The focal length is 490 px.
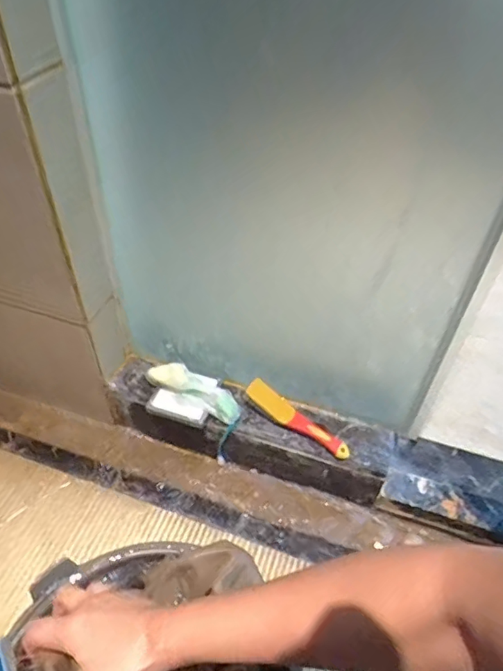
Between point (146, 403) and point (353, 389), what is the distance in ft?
0.96

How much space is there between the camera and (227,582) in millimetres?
456

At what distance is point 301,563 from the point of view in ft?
2.14

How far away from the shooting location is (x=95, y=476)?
73.6cm

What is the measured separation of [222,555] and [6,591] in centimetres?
33.9

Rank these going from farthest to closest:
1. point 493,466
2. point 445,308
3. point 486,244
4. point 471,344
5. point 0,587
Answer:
point 471,344 > point 493,466 > point 0,587 > point 445,308 > point 486,244

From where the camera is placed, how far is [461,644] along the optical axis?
0.30 metres

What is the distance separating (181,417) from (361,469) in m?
0.26

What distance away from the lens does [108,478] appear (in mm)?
736

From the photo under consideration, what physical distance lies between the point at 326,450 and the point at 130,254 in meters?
0.37

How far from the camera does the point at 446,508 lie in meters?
0.66

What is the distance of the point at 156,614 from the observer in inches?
14.96

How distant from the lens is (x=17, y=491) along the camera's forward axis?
2.316 ft

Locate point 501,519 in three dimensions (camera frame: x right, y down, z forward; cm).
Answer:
(33.1, 24.4, 64.6)

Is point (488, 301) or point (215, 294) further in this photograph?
point (488, 301)

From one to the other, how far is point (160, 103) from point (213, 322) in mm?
283

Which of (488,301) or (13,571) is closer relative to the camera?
(13,571)

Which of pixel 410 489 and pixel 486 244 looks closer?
pixel 486 244

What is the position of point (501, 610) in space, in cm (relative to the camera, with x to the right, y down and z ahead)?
(13.6, 14.9, 26.6)

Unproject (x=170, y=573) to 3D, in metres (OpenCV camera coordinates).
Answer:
(-0.075, 0.223, 0.456)

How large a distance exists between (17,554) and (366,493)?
1.569ft

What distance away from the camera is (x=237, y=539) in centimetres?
67.4

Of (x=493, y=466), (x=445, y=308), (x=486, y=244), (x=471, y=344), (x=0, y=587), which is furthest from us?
(x=471, y=344)
